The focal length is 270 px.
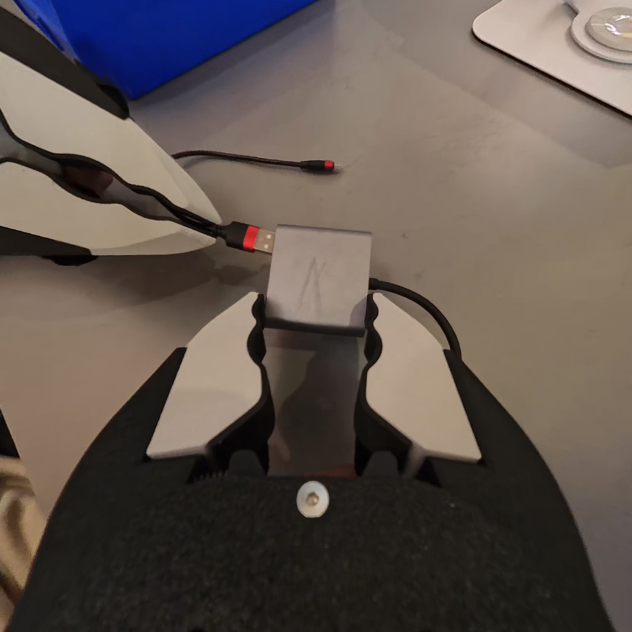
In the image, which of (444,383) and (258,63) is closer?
(444,383)

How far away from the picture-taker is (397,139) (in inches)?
8.72

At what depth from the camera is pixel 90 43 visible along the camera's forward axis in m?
0.201

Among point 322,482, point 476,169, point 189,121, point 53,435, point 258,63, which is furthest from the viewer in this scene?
point 258,63

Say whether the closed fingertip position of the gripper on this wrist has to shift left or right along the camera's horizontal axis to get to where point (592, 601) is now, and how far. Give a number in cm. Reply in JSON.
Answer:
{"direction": "right", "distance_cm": 4.4}

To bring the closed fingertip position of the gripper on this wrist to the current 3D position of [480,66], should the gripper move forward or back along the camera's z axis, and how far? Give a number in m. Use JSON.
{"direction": "forward", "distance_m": 0.105}

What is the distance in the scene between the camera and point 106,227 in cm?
12.1

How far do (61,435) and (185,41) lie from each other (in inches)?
13.00

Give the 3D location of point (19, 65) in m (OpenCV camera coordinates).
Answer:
(-0.112, -0.094, 0.100)

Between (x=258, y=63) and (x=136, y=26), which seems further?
(x=258, y=63)

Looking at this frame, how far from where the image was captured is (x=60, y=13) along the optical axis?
18.1 cm

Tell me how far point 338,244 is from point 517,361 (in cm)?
12.7

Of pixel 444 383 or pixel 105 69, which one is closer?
pixel 444 383

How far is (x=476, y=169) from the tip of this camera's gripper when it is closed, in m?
0.176

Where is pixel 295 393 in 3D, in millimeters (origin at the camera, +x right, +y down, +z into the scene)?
(-12, 46, 156)

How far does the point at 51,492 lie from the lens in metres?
0.142

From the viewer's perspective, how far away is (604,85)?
0.228m

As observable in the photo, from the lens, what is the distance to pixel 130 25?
0.208 m

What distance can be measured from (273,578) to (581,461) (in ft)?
0.587

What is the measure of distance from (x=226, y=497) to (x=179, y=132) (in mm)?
287

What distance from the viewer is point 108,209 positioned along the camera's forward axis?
11.9 centimetres

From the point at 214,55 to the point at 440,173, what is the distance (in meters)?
0.256

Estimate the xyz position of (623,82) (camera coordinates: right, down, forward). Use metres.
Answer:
(0.265, -0.201, 0.228)

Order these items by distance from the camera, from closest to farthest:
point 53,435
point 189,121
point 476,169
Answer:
point 53,435 → point 476,169 → point 189,121

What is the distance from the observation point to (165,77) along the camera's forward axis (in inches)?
9.82

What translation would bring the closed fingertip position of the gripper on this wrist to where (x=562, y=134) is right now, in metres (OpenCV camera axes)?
(0.202, -0.139, 0.073)

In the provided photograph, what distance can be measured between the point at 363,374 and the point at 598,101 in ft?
1.108
